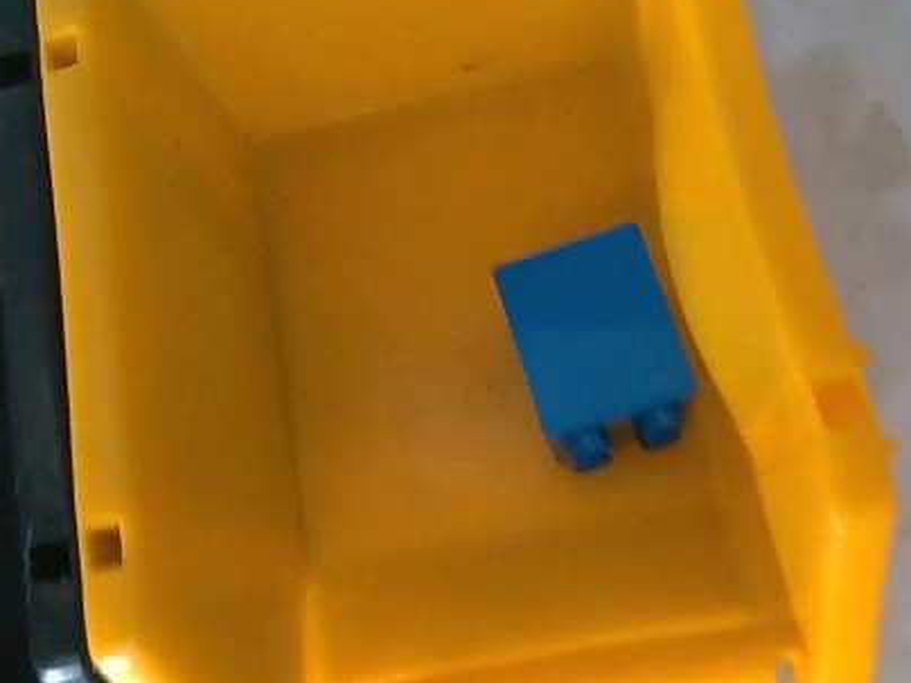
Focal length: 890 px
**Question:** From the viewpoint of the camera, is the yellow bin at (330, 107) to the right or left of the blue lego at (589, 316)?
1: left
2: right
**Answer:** 1

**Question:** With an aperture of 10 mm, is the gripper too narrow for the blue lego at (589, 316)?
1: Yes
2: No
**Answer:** 1

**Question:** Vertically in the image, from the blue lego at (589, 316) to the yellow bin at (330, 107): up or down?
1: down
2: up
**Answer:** 2

